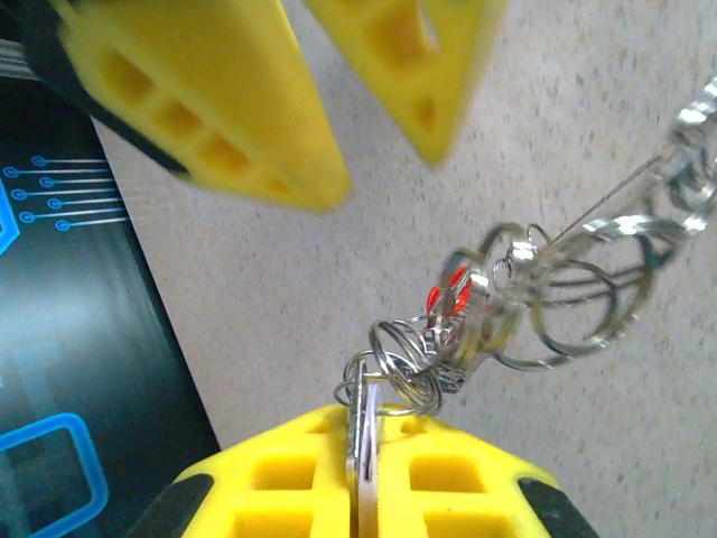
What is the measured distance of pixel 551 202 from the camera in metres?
0.28

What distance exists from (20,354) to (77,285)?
11.5 centimetres

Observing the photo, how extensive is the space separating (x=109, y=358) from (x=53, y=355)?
0.215 feet

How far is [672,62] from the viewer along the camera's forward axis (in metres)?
0.23

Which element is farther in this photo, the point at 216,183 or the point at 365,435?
the point at 216,183

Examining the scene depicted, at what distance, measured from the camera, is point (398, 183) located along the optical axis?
358mm

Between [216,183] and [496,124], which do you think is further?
[496,124]

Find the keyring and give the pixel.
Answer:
(611,195)

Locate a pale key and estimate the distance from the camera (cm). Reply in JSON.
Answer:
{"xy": [369, 446], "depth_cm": 6.9}

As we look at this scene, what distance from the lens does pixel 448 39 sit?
0.07 metres

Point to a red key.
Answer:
(462, 299)

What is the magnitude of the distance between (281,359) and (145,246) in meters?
0.32

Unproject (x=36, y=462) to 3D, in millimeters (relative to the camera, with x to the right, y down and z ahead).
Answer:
(-378, 228, 507)

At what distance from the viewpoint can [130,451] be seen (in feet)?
1.88

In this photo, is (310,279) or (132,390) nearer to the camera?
(310,279)

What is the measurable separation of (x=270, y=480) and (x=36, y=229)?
2.303ft

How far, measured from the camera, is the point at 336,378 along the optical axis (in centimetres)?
44.5

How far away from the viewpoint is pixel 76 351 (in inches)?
22.87

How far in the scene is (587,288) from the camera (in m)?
0.28

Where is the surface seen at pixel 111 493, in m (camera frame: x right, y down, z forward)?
(-0.308, 0.281, 0.539)
